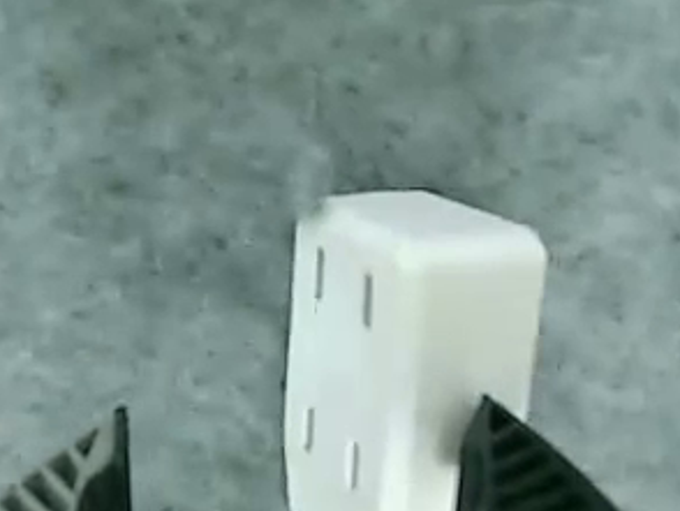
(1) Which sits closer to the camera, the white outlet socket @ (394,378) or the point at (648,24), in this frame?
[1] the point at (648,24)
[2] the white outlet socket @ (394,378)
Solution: 2
